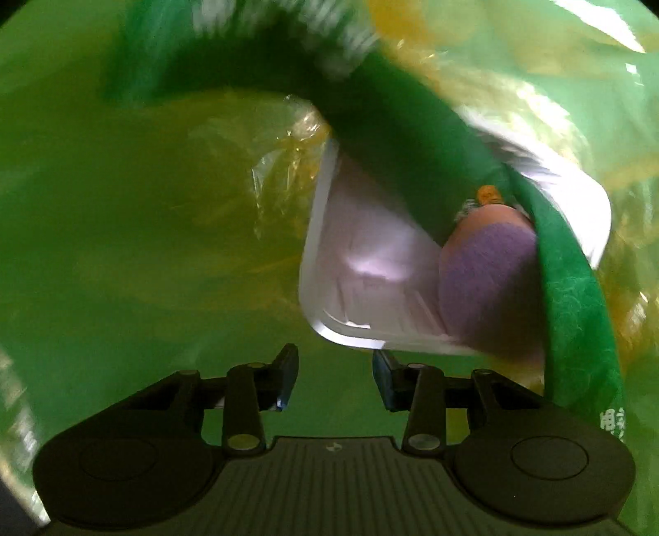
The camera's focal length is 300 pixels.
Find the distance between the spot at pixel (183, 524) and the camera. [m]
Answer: 0.032 m
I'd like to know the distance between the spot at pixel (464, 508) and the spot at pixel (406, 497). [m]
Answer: 0.010 m
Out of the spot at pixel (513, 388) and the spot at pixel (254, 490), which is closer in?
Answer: the spot at pixel (254, 490)
